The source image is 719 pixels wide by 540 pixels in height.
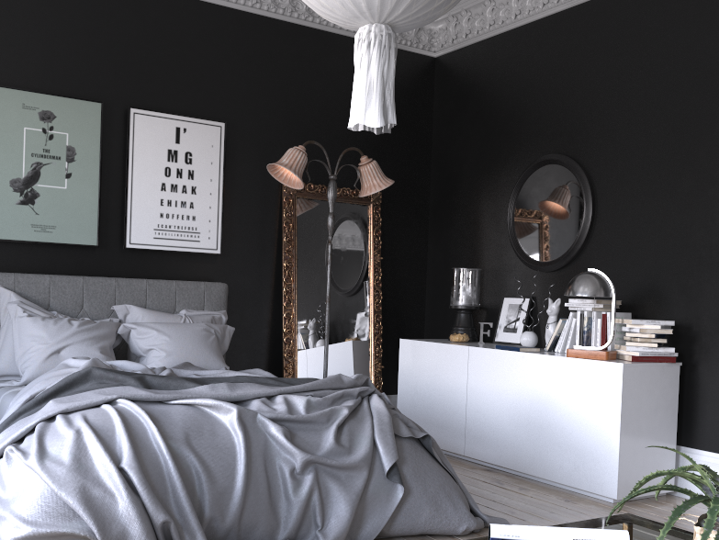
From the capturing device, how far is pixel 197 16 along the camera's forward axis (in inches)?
260

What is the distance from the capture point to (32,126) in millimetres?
5880

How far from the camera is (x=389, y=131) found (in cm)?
315

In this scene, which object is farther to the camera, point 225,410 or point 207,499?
point 225,410

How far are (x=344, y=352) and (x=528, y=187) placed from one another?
6.88ft

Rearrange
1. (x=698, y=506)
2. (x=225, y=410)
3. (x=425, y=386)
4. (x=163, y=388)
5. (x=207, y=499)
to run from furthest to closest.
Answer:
(x=425, y=386) > (x=698, y=506) > (x=163, y=388) > (x=225, y=410) > (x=207, y=499)

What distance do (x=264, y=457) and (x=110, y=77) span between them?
3624 mm

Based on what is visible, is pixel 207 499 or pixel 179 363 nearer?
pixel 207 499

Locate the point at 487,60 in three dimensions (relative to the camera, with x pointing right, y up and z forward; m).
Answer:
(1.11, 1.82, 7.19)

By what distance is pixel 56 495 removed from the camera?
10.8ft

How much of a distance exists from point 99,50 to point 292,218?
6.42ft

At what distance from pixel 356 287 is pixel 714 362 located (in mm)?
3149

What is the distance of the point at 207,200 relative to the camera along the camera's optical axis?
6.56 meters

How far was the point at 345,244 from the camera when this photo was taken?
7.21 meters

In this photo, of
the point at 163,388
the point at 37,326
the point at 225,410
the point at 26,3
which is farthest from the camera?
the point at 26,3

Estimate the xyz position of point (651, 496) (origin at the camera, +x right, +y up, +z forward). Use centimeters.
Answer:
(190, -147, 517)

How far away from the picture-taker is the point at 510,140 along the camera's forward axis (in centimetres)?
688

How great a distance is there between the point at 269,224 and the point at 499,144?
2.07 m

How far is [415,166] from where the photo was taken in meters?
7.71

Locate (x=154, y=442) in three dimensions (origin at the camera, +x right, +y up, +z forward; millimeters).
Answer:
(-907, -763, 3590)

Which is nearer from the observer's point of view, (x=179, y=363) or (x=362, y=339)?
(x=179, y=363)

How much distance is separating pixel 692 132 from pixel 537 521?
9.00ft

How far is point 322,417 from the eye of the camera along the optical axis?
13.4 ft
